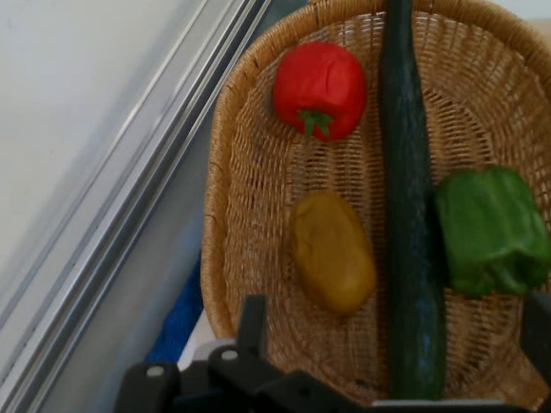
The image puts the point at (143,113) at a depth of 60.2cm.
The z-distance from the camera to the point at (189,158) is 63.1cm.
In this image, the depth of the point at (344,311) is roughly 39.5cm.
Seen from the camera, the point at (462,350) lies at a depth of 40.7cm.
